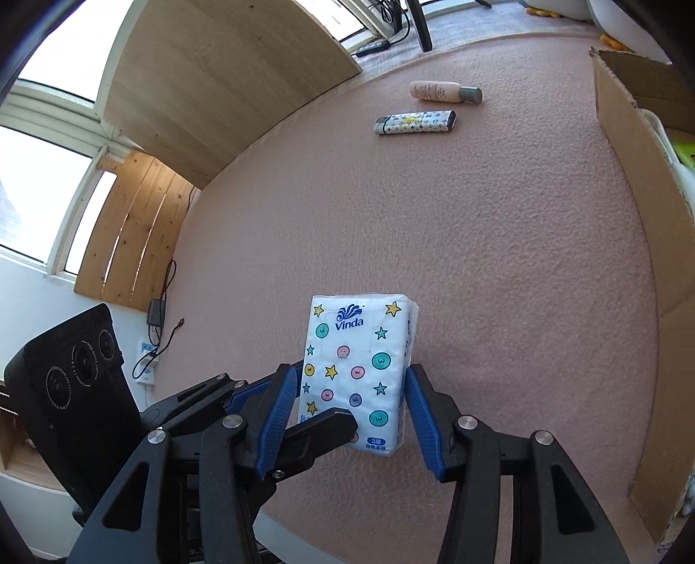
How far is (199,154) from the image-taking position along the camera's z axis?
19.69 inches

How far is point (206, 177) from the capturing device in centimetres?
58.2

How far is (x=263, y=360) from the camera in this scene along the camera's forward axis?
25.4cm

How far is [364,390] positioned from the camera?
11.2cm

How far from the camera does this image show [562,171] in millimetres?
118

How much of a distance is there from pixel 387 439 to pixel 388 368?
31 millimetres

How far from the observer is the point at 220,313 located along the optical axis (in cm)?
34.0

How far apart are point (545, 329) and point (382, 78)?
0.343 metres

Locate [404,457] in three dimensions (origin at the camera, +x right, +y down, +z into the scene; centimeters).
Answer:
(3.5, 9.9, 14.5)

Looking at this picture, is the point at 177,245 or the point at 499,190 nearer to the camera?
the point at 499,190

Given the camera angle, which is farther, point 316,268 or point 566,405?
point 316,268

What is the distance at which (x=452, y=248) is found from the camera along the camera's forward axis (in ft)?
0.531

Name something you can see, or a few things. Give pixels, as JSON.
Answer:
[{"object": "light wooden panel", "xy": [226, 74]}]

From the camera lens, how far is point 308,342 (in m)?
0.132

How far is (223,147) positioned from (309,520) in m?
0.664

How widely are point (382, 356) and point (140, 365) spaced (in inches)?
27.49

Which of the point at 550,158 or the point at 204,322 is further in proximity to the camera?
the point at 204,322

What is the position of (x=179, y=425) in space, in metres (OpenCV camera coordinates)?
(-0.098, 0.072, 0.120)
